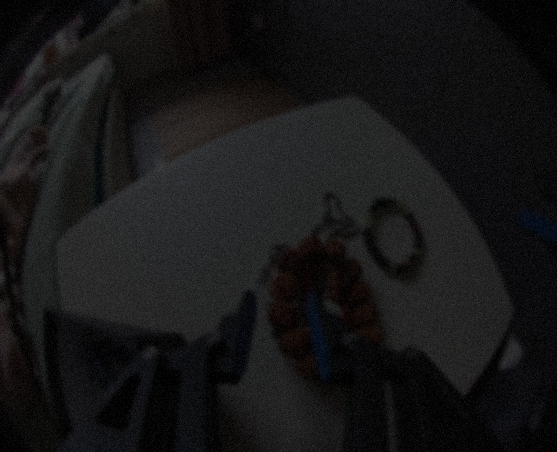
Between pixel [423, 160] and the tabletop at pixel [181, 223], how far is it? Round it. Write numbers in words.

Ten inches

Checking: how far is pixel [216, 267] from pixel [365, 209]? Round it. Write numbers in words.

Five inches

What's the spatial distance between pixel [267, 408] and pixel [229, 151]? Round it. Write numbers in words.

Nine inches

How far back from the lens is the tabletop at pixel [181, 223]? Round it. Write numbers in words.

Seven inches

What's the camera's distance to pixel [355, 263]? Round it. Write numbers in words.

Six inches

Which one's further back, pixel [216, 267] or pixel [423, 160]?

Pixel [423, 160]

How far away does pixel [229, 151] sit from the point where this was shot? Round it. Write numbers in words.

Eight inches

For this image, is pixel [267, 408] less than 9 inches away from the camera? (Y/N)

Y

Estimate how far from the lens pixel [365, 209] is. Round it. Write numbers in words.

Seven inches

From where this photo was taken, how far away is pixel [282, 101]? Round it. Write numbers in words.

Thirty-five inches

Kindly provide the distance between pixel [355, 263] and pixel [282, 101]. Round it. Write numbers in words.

Forty inches

